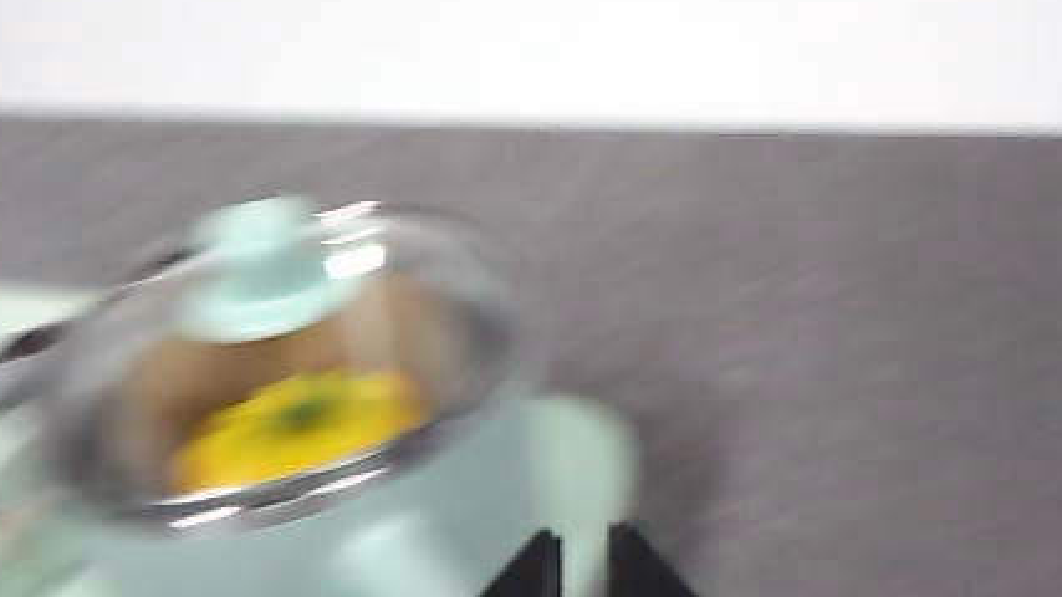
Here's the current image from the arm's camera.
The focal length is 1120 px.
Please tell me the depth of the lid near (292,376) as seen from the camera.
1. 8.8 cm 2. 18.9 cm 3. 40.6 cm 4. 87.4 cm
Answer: 3
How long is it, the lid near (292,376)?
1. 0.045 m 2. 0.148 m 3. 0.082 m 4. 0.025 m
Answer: 2
